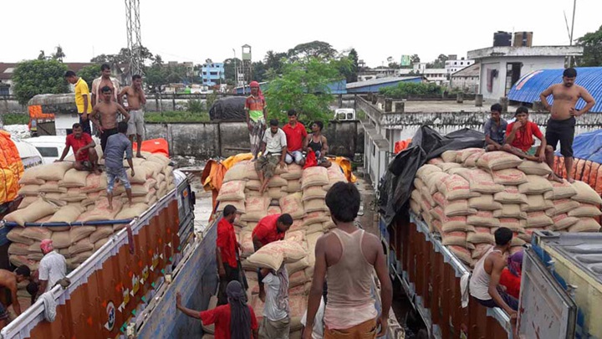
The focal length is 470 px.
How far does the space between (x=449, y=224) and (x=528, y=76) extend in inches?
556

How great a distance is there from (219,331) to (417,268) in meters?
2.84

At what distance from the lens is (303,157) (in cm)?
705

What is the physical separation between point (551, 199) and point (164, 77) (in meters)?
57.0

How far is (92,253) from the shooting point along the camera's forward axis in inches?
210

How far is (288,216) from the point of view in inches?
182

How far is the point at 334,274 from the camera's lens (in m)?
2.62

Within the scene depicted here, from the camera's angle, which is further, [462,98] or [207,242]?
[462,98]

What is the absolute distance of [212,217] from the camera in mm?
6367

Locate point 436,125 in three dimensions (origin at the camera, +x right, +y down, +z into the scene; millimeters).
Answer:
(3158, -1010, 10812)

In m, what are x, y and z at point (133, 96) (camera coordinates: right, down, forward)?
(-2.67, -1.16, 7.40)

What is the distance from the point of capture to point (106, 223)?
5.37m

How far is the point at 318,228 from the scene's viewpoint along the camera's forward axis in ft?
19.5

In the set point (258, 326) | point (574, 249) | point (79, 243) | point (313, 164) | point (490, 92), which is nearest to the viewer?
point (574, 249)

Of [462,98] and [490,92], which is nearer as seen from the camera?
[462,98]

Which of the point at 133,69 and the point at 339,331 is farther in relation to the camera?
the point at 133,69

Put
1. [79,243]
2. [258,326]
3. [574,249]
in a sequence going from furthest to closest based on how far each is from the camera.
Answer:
[79,243] > [258,326] > [574,249]

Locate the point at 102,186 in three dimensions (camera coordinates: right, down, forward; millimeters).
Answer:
(-2499, 210, 5855)

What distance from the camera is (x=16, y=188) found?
720 cm

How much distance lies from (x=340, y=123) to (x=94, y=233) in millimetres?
13847

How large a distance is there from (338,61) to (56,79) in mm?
23141

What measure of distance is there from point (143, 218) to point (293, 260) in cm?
200

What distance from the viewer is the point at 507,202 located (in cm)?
473
